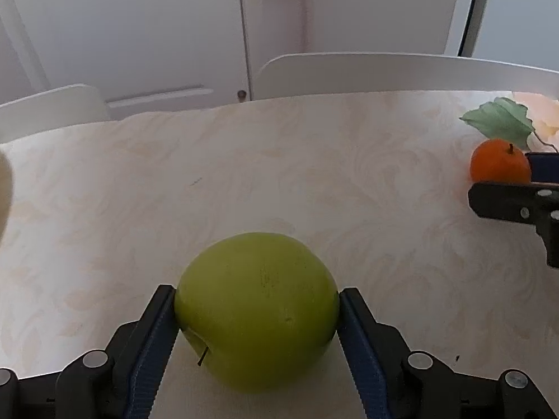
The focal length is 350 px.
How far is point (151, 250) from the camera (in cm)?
16.0
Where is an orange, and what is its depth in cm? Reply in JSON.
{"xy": [496, 160], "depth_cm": 15.0}
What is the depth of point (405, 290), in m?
0.140
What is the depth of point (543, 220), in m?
0.101
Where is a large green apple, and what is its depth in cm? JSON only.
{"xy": [256, 301], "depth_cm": 9.1}
